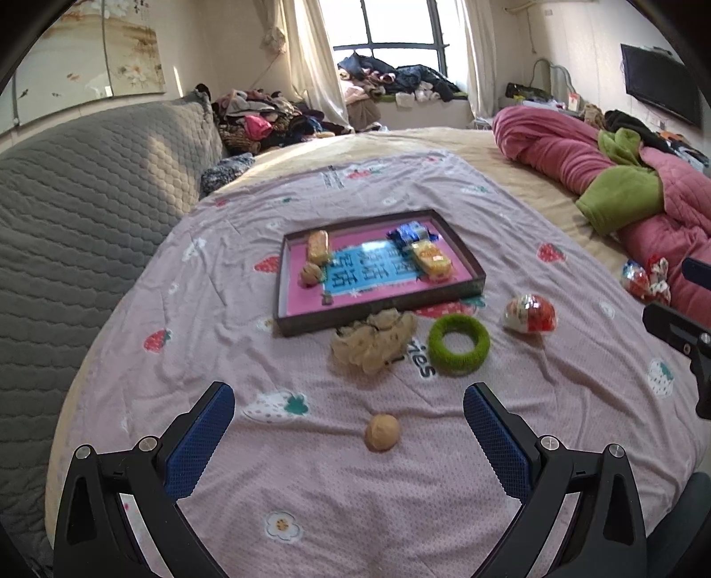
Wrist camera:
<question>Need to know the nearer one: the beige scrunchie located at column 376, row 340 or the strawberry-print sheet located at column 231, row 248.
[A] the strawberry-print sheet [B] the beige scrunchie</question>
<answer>B</answer>
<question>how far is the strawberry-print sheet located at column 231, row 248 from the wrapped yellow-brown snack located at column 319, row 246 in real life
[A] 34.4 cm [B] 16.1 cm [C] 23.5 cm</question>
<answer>C</answer>
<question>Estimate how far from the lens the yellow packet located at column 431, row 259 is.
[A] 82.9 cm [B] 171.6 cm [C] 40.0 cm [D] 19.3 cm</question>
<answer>C</answer>
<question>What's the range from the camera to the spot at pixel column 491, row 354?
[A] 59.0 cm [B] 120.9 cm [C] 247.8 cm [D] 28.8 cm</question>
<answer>D</answer>
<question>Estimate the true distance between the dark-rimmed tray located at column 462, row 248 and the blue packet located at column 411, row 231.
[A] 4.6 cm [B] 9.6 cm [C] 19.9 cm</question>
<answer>B</answer>
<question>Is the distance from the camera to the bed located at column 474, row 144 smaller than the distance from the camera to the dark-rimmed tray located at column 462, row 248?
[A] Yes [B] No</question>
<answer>B</answer>
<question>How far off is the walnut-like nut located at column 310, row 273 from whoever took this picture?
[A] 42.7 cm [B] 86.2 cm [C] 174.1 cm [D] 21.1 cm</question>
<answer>A</answer>
